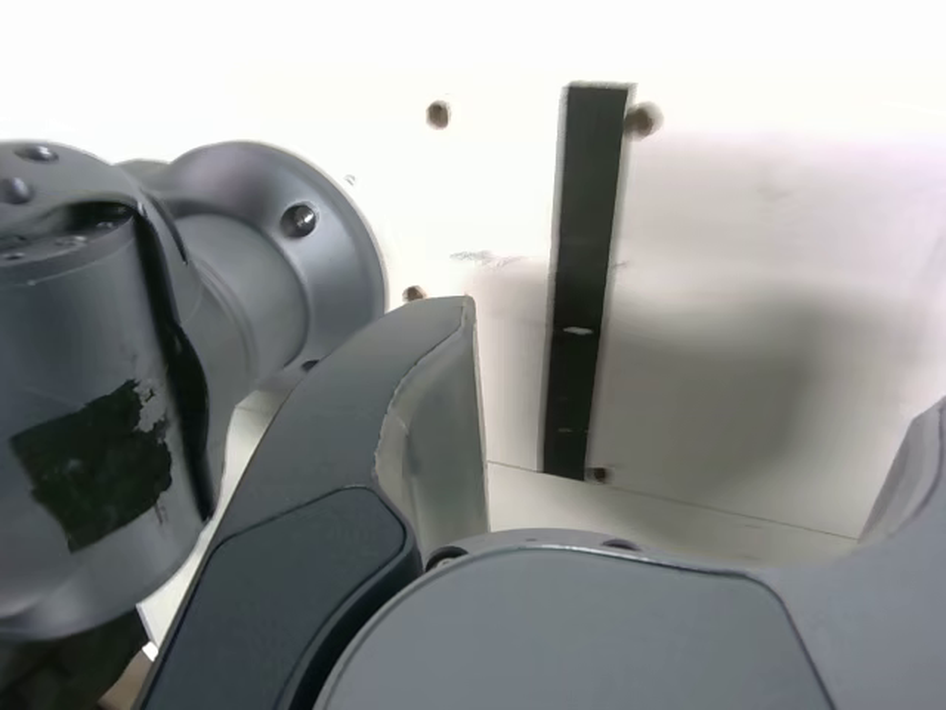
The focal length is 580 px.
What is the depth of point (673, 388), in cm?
20.8
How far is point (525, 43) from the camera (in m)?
0.17
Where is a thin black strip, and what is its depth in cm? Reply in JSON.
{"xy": [593, 126], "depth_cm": 17.6}
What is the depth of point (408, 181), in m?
0.20
